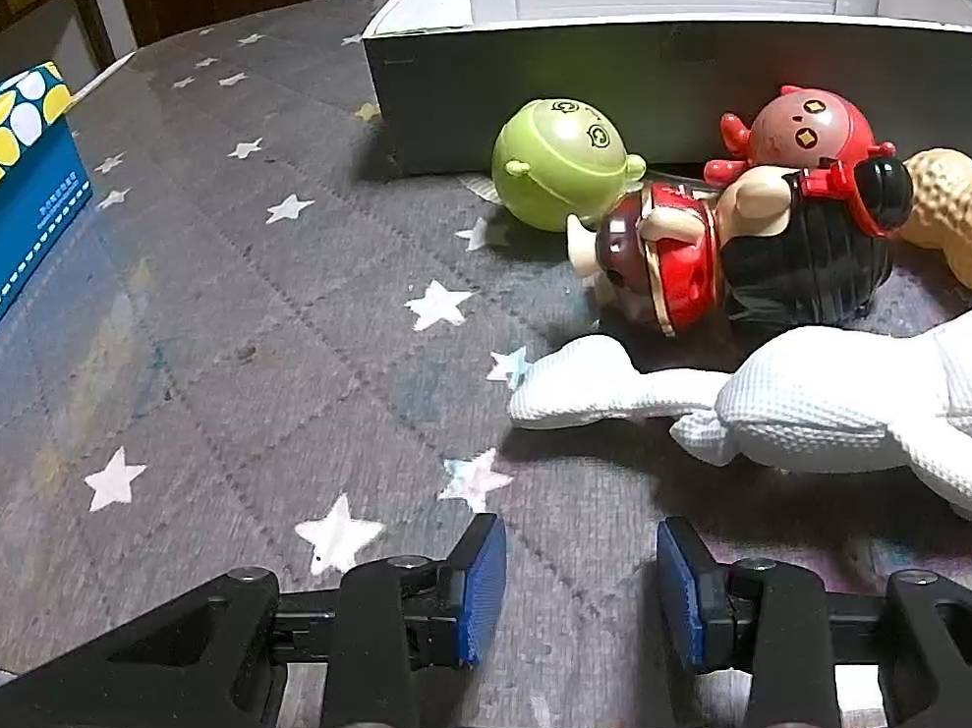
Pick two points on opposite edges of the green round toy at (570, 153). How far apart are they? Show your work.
Physical span: about 4.8 cm
Edges: (512, 212), (606, 118)
Span in pixels = sqrt((606 - 512)^2 + (212 - 118)^2) = 133 px
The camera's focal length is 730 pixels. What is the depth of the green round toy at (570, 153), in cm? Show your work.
Depth = focal length * physical span / span in pixels = 730 * 4.8 / 133 = 26.3 cm
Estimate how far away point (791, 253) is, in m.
0.190
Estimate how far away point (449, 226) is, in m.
0.295
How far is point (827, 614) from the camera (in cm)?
8.8
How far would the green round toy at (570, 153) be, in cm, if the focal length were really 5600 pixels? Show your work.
Depth = focal length * physical span / span in pixels = 5600 * 4.8 / 133 = 202.1 cm
